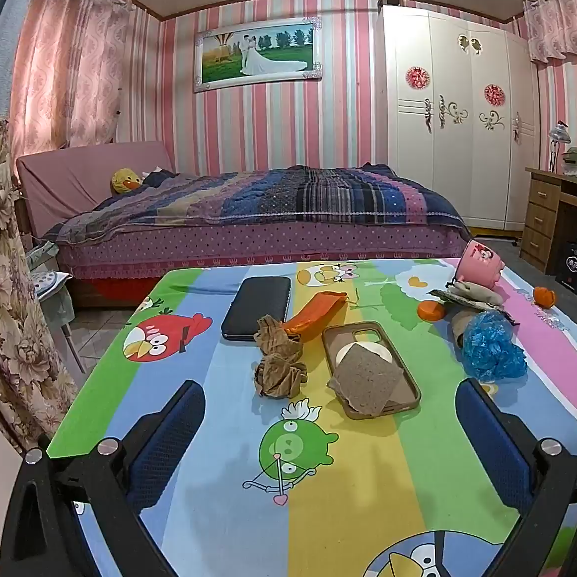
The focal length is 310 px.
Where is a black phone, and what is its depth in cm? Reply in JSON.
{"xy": [256, 307], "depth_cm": 42.0}
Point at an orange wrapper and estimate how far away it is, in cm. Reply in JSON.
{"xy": [316, 312], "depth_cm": 39.7}
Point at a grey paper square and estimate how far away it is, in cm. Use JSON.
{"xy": [368, 379], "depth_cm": 26.2}
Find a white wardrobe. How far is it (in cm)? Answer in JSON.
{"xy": [458, 110], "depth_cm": 211.6}
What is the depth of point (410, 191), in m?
1.24
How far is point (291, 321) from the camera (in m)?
0.37
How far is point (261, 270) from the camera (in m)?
0.56
